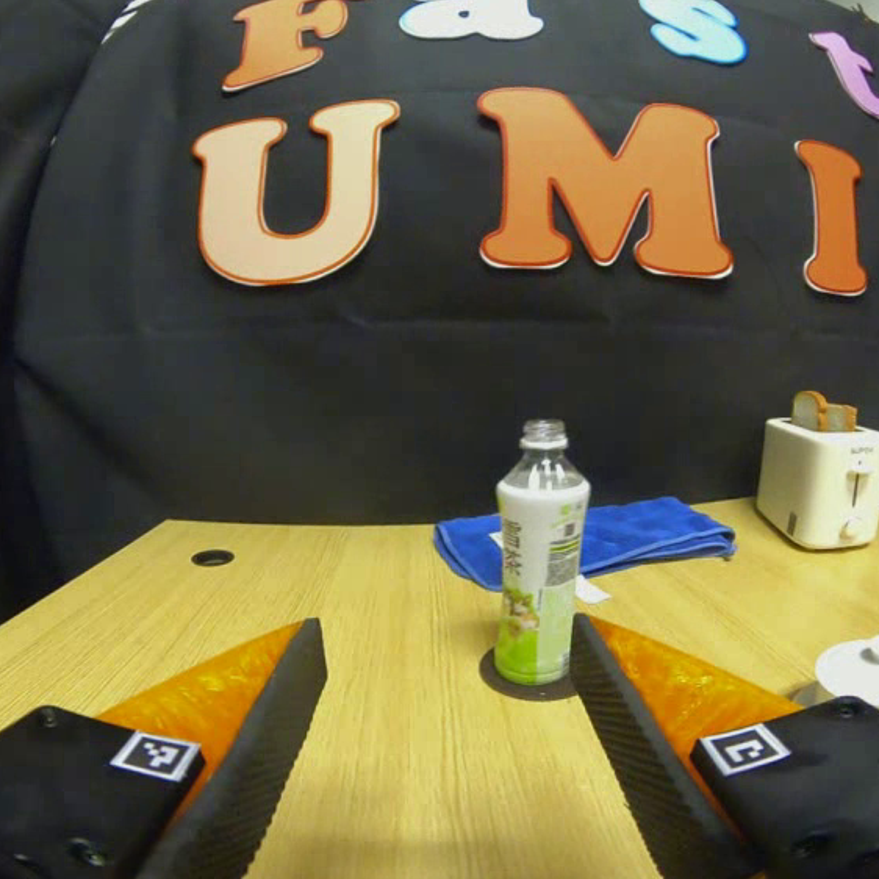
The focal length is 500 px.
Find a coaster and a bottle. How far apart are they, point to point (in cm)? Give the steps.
Coaster: at (545, 692), depth ~ 33.0 cm
Bottle: at (540, 562), depth ~ 31.7 cm
Offset across the image ~ 13.5 cm
Depth offset = 33.0 - 31.7 = 1.3 cm
Total distance = sqrt(offset across the image**2 + depth offset**2) = sqrt(13.5**2 + 1.3**2) = 13.6 cm
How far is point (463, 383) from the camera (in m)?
0.719
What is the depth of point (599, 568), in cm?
55.3
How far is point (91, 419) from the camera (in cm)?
72.9
